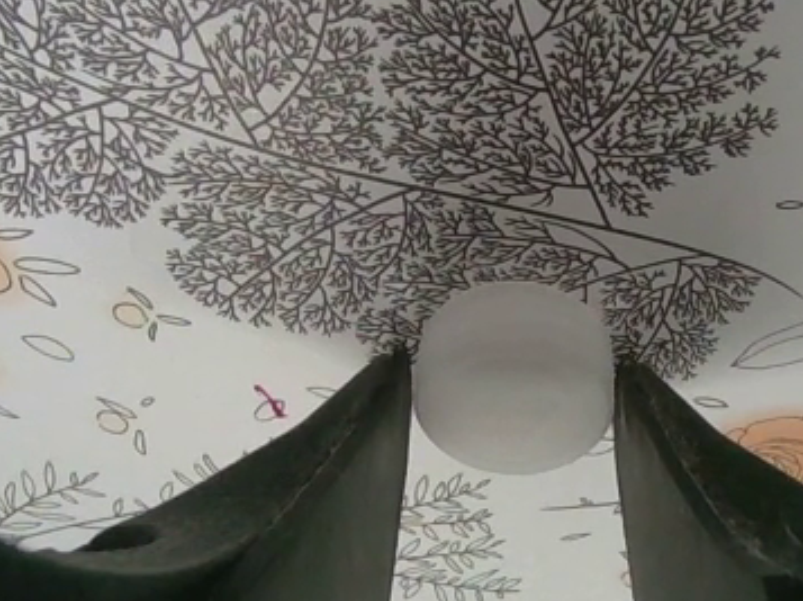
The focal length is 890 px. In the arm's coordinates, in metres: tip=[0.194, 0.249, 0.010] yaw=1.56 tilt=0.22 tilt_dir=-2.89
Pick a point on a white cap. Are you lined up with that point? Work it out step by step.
White cap: pixel (511, 368)
Spot straight below the gripper: (509, 375)
Error right in the picture: about 0.001 m
Error up in the picture: about 0.008 m
Picture right, in the arm's axes = (cos(yaw), sin(yaw)) = (cos(1.56), sin(1.56)) = (0.011, 1.000)
Picture up, in the arm's axes = (-sin(yaw), cos(yaw)) = (-1.000, 0.011)
Move = error right * picture right + error up * picture up = 0.001 * (0.011, 1.000) + 0.008 * (-1.000, 0.011) = (-0.008, 0.001) m
Goal = tip + move = (0.194, 0.249) + (-0.008, 0.001) = (0.186, 0.250) m
Distance to move = sqrt((-0.008)^2 + 0.001^2) = 0.008 m
Lined up (within 0.02 m)? 0.008 < 0.02, so yes
